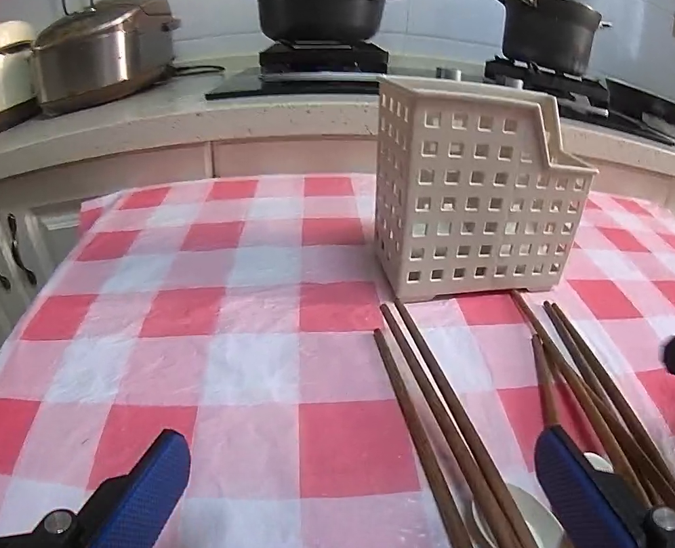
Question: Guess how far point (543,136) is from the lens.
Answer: 23.2cm

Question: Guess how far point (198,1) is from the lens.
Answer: 84.8cm

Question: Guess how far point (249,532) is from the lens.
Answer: 15.5cm

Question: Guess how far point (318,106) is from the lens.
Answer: 46.2cm

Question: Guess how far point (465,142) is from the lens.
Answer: 23.3cm

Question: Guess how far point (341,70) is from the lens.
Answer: 65.4cm

